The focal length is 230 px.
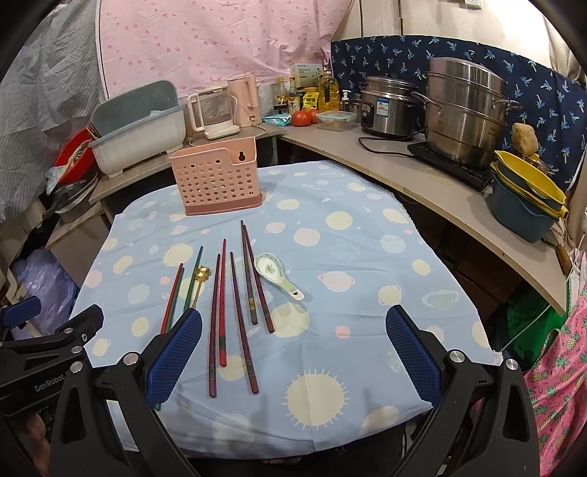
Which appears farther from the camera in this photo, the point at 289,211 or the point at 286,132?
the point at 286,132

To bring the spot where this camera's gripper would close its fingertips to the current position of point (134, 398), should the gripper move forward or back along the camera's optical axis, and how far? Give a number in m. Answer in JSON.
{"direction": "back", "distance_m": 0.085}

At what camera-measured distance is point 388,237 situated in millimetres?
399

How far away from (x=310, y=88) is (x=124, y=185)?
3.699 ft

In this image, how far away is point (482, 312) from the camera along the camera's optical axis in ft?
1.612

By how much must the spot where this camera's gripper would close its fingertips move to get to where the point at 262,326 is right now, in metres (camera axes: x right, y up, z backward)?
(-0.042, -0.065, -0.148)

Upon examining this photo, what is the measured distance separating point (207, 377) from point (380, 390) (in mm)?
199

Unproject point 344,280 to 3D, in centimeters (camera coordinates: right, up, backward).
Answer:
(7.3, -4.9, -33.0)

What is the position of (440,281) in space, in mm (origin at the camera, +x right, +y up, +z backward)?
(237, -56, -314)

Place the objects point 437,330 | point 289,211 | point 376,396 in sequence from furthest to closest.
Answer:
point 289,211
point 437,330
point 376,396

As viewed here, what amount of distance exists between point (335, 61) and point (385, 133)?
2.520 ft

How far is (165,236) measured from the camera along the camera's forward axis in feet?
1.433

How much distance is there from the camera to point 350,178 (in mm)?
597

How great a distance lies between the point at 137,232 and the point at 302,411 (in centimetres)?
51.3

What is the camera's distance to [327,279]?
33.3 cm

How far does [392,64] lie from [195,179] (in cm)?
109.5

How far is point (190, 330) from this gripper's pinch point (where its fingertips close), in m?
0.061

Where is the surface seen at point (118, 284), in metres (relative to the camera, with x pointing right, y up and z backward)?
(-0.336, -0.072, -0.331)

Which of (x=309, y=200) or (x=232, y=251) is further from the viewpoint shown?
(x=309, y=200)

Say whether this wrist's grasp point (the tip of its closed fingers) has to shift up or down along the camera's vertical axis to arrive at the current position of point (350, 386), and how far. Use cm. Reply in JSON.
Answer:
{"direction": "down", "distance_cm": 11.8}

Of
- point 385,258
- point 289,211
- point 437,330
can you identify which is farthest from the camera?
point 289,211

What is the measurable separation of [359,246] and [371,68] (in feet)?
3.756

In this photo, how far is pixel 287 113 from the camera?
1.093 meters

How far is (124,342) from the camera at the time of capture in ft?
0.809

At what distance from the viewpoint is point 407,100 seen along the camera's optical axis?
666 millimetres

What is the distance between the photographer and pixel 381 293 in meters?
0.307

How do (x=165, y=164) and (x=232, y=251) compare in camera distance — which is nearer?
(x=232, y=251)
